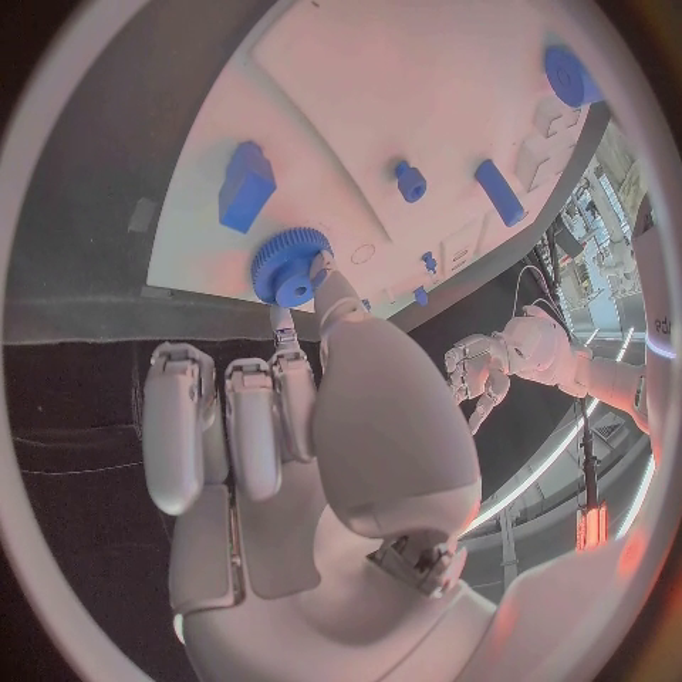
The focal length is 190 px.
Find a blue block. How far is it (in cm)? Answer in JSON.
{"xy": [245, 185], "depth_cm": 5.2}
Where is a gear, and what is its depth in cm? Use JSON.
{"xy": [289, 267], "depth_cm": 11.5}
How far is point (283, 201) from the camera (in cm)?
9.1
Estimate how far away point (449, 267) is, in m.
0.26
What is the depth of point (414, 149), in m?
0.07
